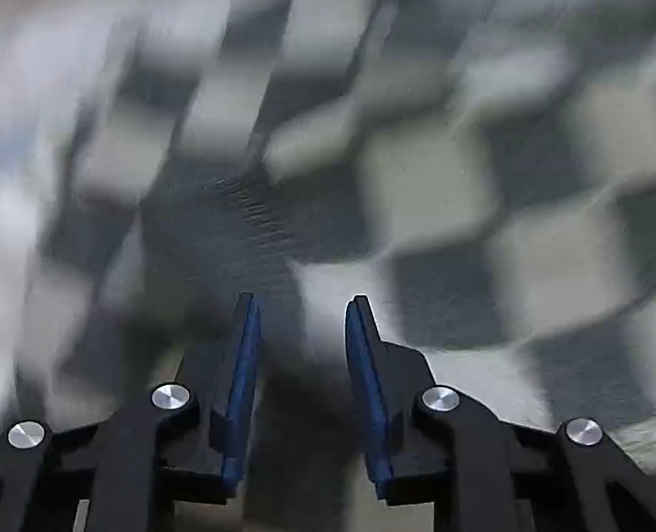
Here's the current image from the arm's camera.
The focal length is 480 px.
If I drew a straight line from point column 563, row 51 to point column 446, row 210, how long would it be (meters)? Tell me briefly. Roughly 0.107 m.
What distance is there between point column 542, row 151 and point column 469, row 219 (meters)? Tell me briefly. Just about 0.049 m.
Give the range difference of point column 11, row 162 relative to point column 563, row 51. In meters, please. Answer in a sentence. My estimate is 0.131 m.
